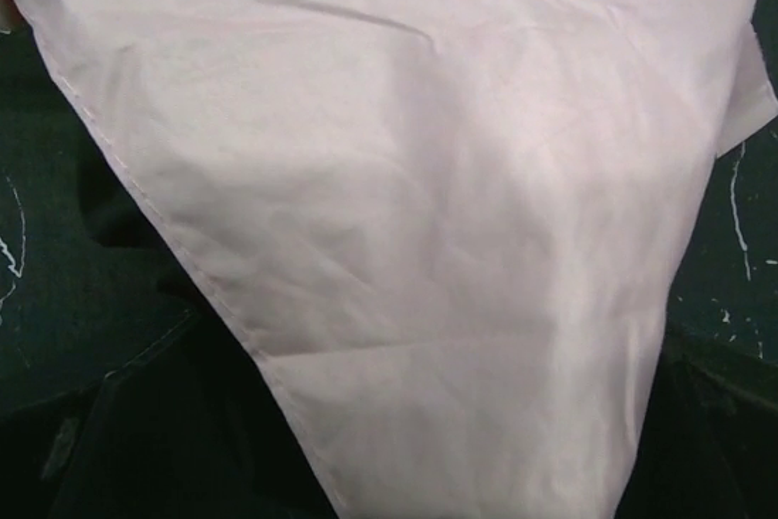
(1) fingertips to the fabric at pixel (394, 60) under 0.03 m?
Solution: no
